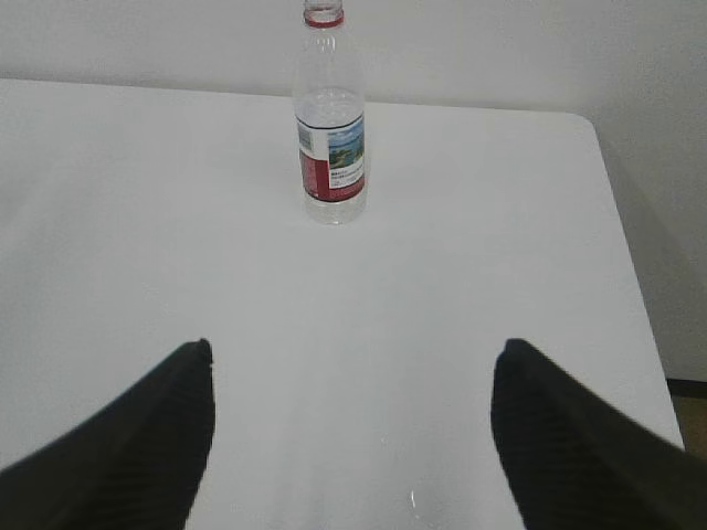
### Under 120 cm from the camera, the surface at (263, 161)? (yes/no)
yes

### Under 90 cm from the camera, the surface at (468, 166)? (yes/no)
yes

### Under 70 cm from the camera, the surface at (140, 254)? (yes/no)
yes

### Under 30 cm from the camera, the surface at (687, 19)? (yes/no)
no

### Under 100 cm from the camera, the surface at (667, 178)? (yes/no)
yes

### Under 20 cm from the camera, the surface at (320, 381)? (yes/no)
no

